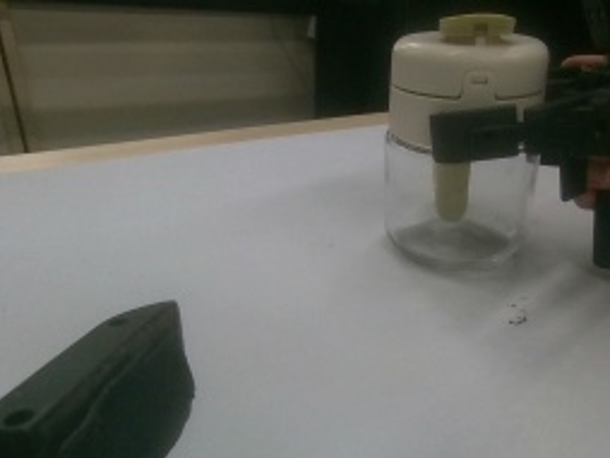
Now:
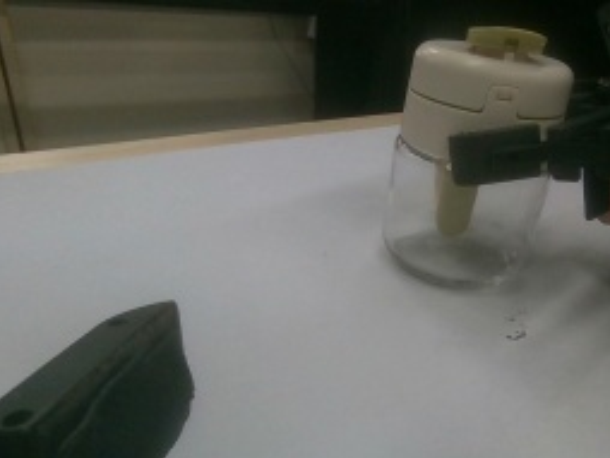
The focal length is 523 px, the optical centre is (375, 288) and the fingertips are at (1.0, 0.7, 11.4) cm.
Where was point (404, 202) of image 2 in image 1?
[401, 193]
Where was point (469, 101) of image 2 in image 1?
[447, 90]
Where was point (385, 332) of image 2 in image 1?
[390, 317]
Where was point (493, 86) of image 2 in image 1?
[468, 71]
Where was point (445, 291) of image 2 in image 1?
[446, 277]
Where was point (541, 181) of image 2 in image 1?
[528, 169]
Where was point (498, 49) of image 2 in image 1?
[469, 35]
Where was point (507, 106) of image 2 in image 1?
[483, 89]
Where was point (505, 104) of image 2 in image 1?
[481, 87]
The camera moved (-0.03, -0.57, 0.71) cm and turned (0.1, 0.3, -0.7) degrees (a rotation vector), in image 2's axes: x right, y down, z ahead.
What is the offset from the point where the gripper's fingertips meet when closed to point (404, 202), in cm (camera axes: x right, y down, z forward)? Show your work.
Match in image 1: (401, 193)
Lens distortion: small
With the camera's turn undone = (401, 193) rotated by (-0.1, -0.3, 0.7) degrees = (399, 194)
Parallax in y = 194 - 202 = -8 px, too small to triangulate
Depth by eye ≈ 27.3 cm
Right of the camera = (x - centre x) × depth / focal length = (404 - 375) × 27.3 / 523 = 1.5 cm
Down from the camera = (y - centre y) × depth / focal length = (202 - 288) × 27.3 / 523 = -4.5 cm
Offset = (right, down, depth) - fingertips = (1.5, -4.5, 27.3) - (1.0, 0.7, 11.4) = (0.5, -5.2, 15.9) cm
Is that point where the fingertips would close? no
